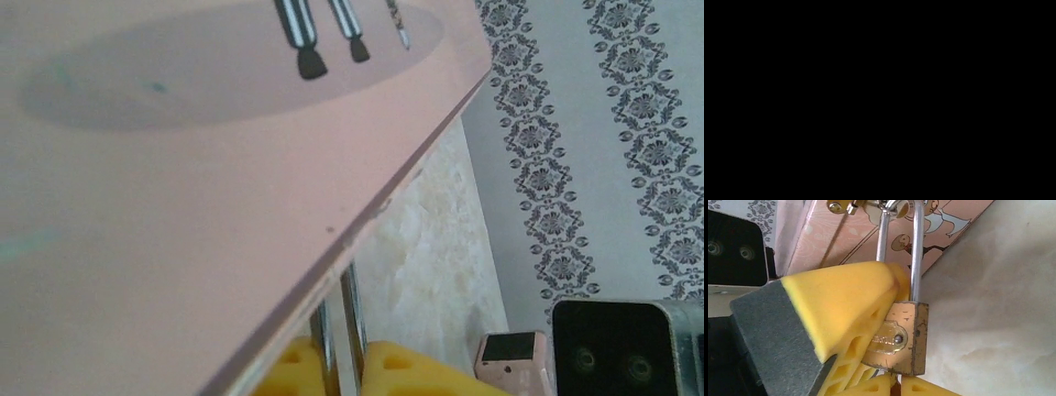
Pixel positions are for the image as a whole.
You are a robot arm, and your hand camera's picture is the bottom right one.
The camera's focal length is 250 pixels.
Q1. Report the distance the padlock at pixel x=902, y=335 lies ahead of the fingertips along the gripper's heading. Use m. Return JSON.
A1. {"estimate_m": 0.006}

